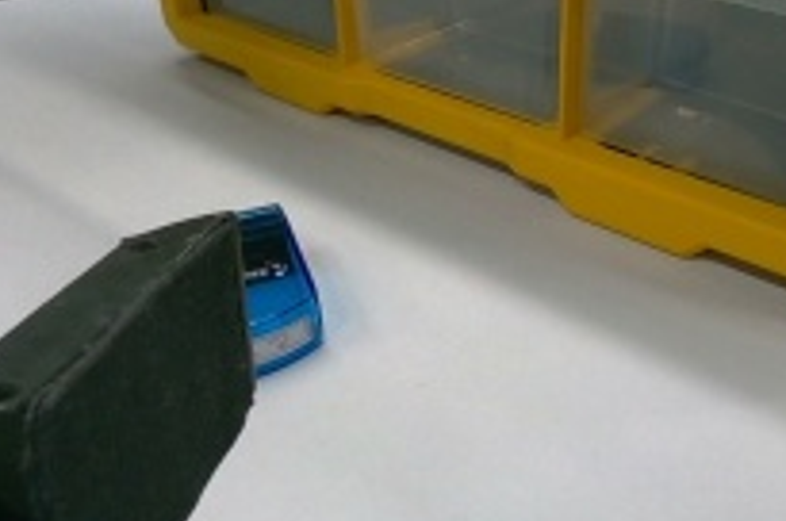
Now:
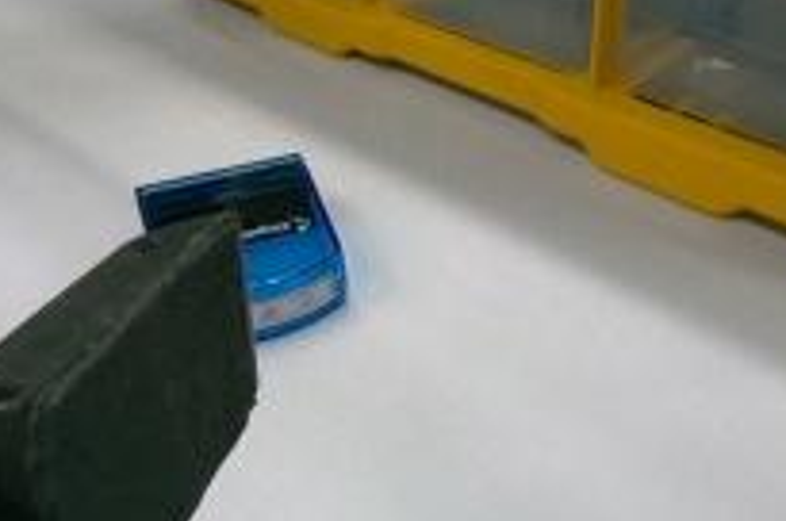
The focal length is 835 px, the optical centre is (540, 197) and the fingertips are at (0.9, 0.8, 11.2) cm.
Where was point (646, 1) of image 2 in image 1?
[613, 55]
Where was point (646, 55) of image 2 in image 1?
[613, 105]
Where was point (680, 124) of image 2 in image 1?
[645, 169]
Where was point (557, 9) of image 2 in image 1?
[530, 65]
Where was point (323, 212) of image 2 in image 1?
[301, 259]
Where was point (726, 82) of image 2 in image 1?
[691, 129]
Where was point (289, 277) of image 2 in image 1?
[267, 319]
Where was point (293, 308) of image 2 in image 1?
[269, 350]
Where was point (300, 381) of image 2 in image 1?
[276, 420]
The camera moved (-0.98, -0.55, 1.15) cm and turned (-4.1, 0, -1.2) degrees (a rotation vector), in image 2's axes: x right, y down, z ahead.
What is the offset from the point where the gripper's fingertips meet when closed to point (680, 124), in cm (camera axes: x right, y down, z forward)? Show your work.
Match in image 1: (645, 169)
Lens distortion: small
With the camera's turn undone = (645, 169) rotated by (4.1, 0, 1.2) degrees = (647, 111)
Disparity in x = 647 - 680 = -33 px
Pixels from centre = 647 - 540 = 107 px
Depth = (focal length · move right - pixels from centre · move ahead) / disparity = (835 · (-0.98) - 107 · 1.15) / (-33) = (-818.3 - 123.05) / (-33) = -941.35 / (-33) = 28.5 cm
Right of the camera = (x - centre x) · depth / focal length = (680 - 540) · 28.5 / 835 = 4.8 cm
Down from the camera = (y - centre y) · depth / focal length = (124 - 197) · 28.5 / 835 = -2.5 cm
Offset = (right, down, depth) - fingertips = (4.8, -2.5, 28.5) - (0.9, 0.8, 11.2) = (3.9, -3.3, 17.3) cm
Between the fingers? no
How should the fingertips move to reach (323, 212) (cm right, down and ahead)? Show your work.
Match in image 1: (301, 259)
Lens distortion: small
With the camera's turn undone = (301, 259) rotated by (4.1, 0, 1.2) degrees = (301, 194)
Disparity in x = 301 - 323 = -22 px
Pixels from centre = 301 - 540 = -239 px
Depth = (focal length · move right - pixels from centre · move ahead) / disparity = (835 · (-0.98) - (-239) · 1.15) / (-22) = (-818.3 - (-274.85)) / (-22) = -543.45 / (-22) = 24.7 cm
Right of the camera = (x - centre x) · depth / focal length = (323 - 540) · 24.7 / 835 = -6.4 cm
Down from the camera = (y - centre y) · depth / focal length = (212 - 197) · 24.7 / 835 = 0.4 cm
Offset = (right, down, depth) - fingertips = (-6.4, 0.4, 24.7) - (0.9, 0.8, 11.2) = (-7.3, -0.4, 13.5) cm
Between the fingers? no
